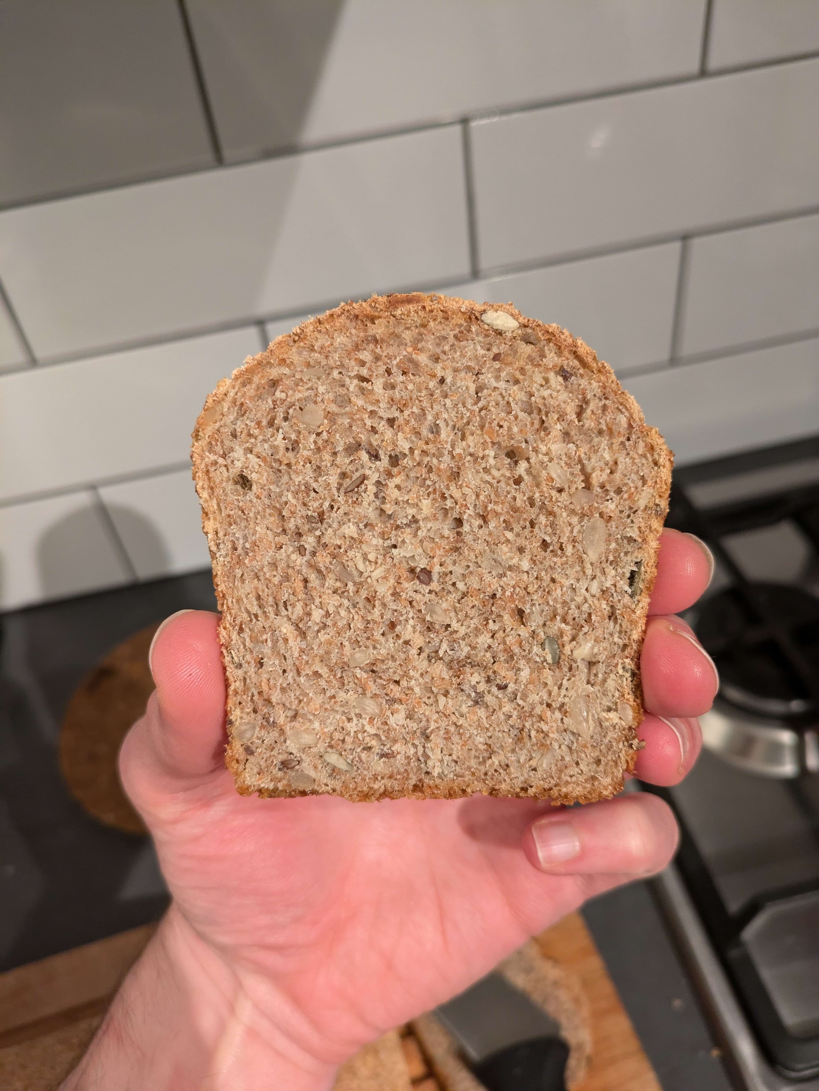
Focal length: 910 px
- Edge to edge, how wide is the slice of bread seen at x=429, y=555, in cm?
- approx. 10 cm
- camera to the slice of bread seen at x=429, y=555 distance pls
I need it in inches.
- approx. 7 in
